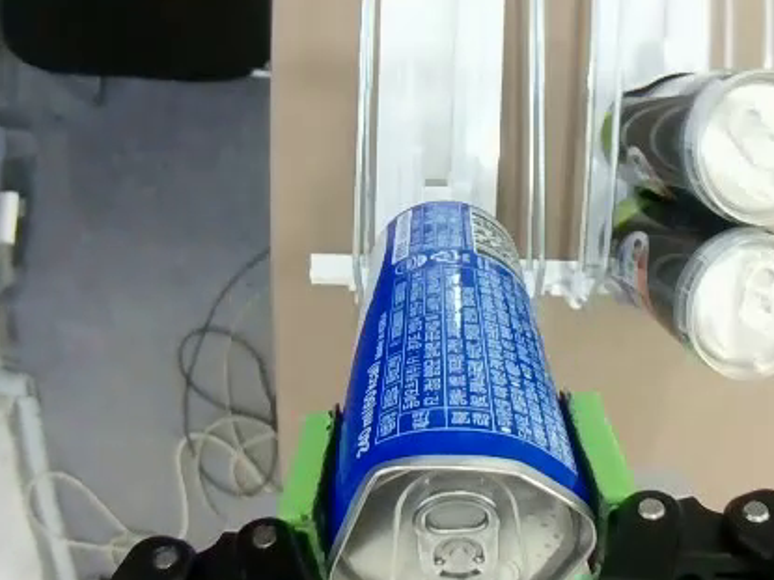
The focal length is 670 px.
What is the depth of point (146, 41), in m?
0.83
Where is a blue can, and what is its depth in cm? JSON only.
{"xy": [459, 513], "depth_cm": 11.5}
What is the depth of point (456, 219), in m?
0.20
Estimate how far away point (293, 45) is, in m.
0.35
